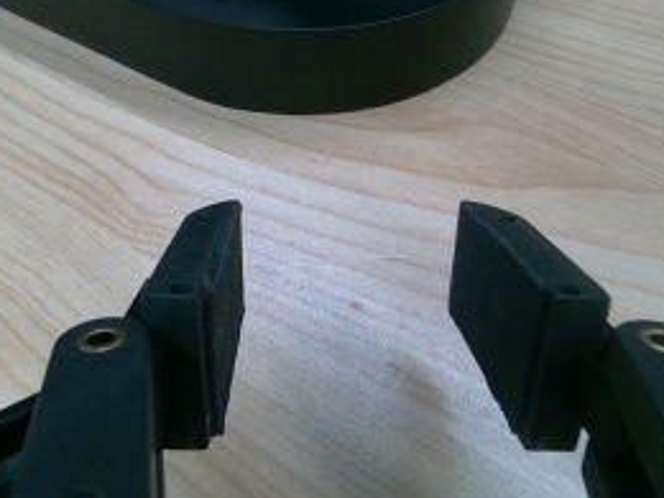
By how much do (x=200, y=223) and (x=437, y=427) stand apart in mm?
65

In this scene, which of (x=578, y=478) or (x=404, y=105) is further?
(x=404, y=105)

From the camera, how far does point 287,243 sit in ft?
0.461

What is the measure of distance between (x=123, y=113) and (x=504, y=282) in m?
0.128

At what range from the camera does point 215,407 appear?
3.05 inches

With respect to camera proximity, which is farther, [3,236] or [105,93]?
[105,93]

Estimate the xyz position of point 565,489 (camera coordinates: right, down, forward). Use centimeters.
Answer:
(4.5, 4.7, 11.2)

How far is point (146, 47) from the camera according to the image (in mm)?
160

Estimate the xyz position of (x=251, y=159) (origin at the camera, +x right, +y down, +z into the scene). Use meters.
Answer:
(-0.023, -0.025, 0.155)

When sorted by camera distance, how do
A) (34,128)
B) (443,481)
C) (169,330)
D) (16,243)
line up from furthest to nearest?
(34,128)
(16,243)
(443,481)
(169,330)

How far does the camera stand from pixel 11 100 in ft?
0.549

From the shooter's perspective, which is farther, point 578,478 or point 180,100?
point 180,100

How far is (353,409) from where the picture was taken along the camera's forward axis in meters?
0.118

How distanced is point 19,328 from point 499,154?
132 mm

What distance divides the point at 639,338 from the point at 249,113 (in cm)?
12.5

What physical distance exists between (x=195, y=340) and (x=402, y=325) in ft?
0.217

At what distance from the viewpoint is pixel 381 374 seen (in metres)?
0.123

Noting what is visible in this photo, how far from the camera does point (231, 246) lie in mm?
93

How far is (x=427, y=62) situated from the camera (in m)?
0.160

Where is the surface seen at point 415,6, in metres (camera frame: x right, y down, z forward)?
(0.029, -0.085, 0.192)

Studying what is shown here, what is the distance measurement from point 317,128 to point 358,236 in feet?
0.129

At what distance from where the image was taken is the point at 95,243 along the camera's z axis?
140 mm

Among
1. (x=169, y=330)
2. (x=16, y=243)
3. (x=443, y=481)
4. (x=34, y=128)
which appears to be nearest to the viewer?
(x=169, y=330)
